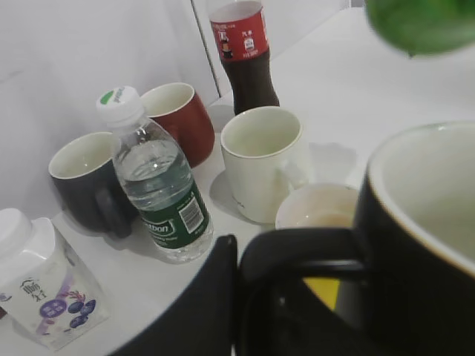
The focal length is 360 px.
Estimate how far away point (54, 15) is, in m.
0.390
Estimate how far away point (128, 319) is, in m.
0.320
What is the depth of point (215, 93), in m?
0.587
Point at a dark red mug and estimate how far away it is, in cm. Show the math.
Position in the image: (182, 119)
Opposite edges: (157, 86), (212, 150)
Span in pixels = sqrt((212 - 157)^2 + (150 - 86)^2) = 84 px
Actual span ≈ 11.0 cm
Distance from the camera = focal length * actual span / span in pixels = 360 * 11.0 / 84 = 47.1 cm
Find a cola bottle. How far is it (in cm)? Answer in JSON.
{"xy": [241, 51], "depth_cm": 40.7}
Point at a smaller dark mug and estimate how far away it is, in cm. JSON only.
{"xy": [86, 174], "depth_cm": 35.4}
